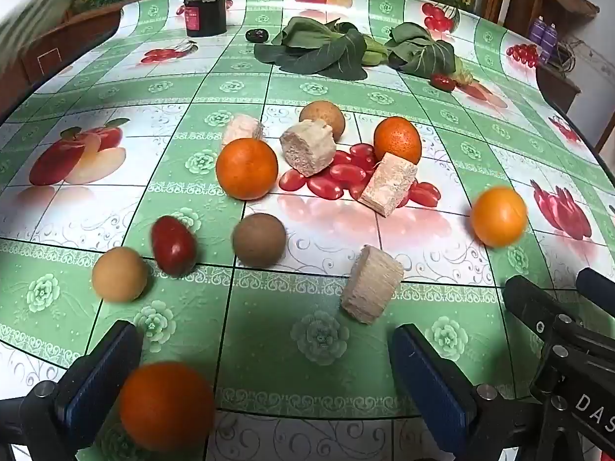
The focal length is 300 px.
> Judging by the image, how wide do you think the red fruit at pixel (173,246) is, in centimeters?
1.9 cm
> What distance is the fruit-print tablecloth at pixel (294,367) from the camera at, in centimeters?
10.7 cm
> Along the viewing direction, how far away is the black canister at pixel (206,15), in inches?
12.1 in
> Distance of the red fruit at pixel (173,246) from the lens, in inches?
4.7 in
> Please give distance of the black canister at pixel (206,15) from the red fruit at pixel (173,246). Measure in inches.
14.0 in
